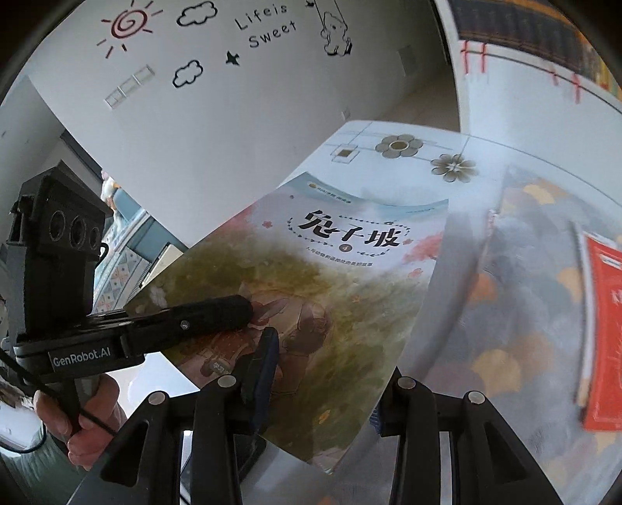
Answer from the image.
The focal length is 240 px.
<question>How far away does the patterned cloth at 517,311 sit from the point where this was shot?</question>
<answer>Approx. 161 mm</answer>
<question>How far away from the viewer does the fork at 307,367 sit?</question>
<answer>No fork visible</answer>
<question>What's the depth to the point at 247,144?</question>
<answer>Approx. 1120 mm</answer>
<question>Estimate the real-world distance between the point at 505,329 and the point at 299,121.</question>
<answer>Approx. 1515 mm</answer>
